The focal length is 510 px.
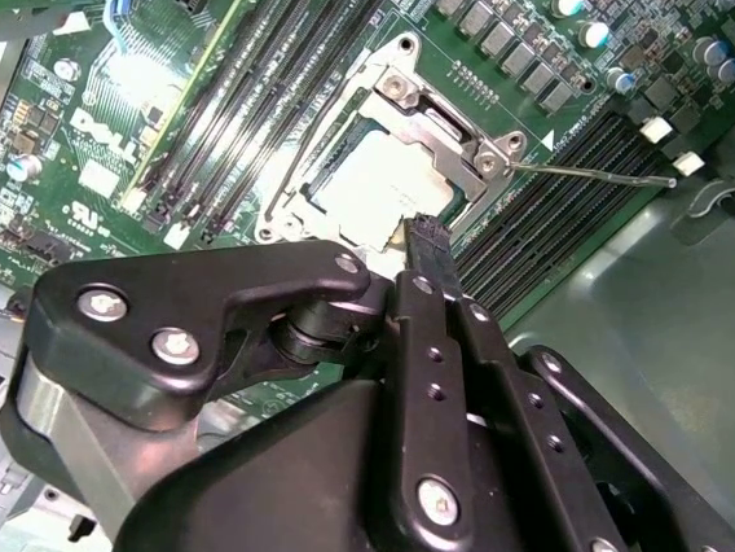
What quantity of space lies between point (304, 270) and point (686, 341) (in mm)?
137

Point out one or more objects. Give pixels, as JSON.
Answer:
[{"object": "thin wire lever", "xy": [593, 174]}]

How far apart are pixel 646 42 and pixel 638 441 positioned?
14.9cm

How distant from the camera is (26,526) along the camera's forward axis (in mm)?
190

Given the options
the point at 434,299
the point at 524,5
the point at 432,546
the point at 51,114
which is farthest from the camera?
the point at 51,114

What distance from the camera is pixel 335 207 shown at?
0.21 m

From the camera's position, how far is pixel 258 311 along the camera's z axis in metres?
0.10

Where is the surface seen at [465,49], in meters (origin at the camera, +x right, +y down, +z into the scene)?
(0.035, -0.081, 0.184)

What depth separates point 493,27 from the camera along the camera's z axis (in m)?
0.17

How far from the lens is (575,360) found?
20.4 centimetres

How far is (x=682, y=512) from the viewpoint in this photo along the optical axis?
87mm

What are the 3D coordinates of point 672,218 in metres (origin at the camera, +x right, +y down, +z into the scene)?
(0.125, -0.024, 0.206)

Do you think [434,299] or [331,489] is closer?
[331,489]

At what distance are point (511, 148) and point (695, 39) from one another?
7.3cm

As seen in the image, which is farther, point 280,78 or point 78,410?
point 280,78

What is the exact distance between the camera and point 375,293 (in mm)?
123

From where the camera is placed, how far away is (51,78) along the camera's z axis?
190 millimetres

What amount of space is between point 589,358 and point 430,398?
13.9 cm
